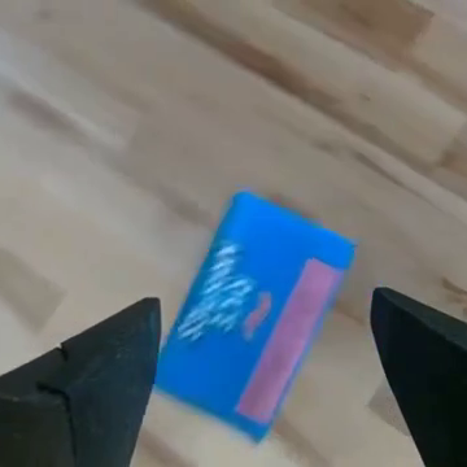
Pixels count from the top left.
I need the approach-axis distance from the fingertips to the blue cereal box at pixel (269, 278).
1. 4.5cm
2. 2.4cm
2
